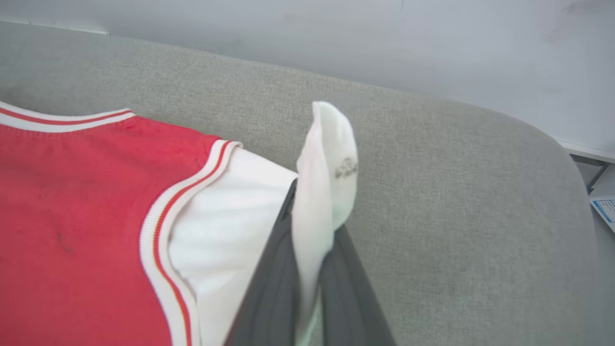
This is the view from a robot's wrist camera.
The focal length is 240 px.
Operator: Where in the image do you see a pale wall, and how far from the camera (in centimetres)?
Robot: (336, 38), 34cm
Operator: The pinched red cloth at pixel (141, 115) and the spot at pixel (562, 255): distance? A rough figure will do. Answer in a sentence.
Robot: I can't see the pinched red cloth here.
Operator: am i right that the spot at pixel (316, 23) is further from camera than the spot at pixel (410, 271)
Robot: Yes.
